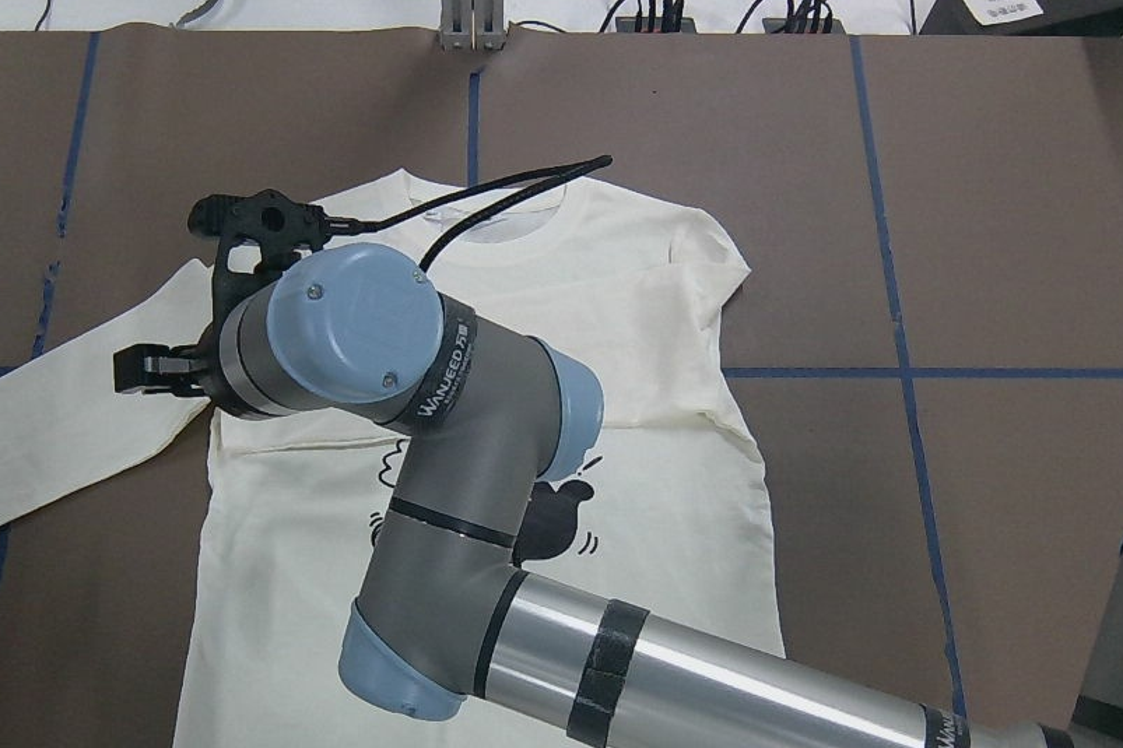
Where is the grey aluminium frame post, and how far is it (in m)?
(471, 17), 0.986 m
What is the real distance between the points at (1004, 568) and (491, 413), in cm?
54.9
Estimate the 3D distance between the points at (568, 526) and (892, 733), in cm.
39.9
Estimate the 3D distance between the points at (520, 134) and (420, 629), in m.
0.645
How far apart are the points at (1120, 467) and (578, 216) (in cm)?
54.4
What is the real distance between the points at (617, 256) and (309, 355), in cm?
54.5
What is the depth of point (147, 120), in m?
0.988
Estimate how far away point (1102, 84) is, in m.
1.027
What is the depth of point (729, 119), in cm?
100.8
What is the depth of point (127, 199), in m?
0.963
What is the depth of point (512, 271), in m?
0.937
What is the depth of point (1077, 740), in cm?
46.9
